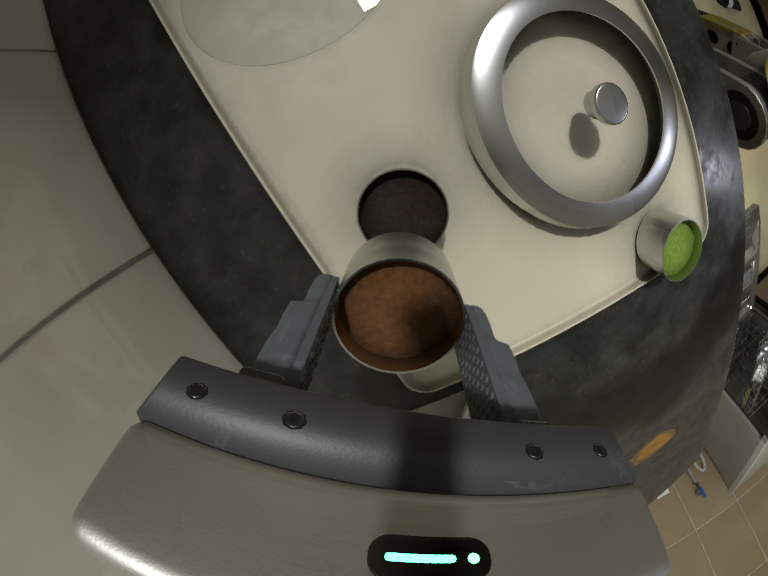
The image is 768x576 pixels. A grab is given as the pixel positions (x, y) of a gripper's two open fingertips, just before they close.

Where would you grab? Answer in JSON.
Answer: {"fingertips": [[581, 71], [595, 138]]}

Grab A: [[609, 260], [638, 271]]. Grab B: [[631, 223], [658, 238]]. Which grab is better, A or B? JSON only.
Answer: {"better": "B", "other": "finger_hits_object"}

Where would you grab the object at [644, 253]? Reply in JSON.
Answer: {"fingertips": [[639, 271], [660, 197]]}

